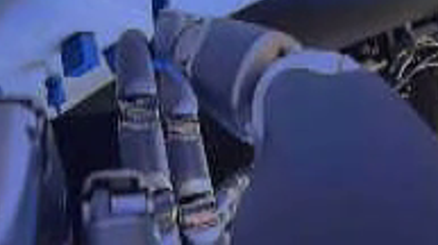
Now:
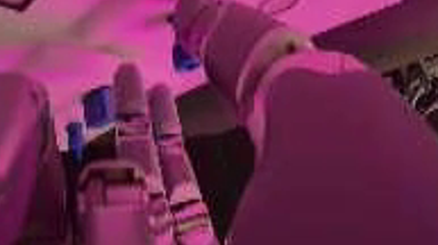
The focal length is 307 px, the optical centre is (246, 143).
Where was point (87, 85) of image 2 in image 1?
[66, 30]
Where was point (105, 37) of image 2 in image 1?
out of view
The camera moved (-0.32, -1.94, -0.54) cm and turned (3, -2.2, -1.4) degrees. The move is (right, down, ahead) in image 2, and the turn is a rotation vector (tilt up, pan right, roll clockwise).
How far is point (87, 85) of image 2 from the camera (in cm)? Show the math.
Same point in image 1: (66, 30)
Lens distortion: too large to triangulate
Depth ≈ 16.8 cm
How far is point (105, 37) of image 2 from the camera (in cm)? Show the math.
Same point in image 1: out of view, so can't triangulate
Depth ≈ 12.9 cm
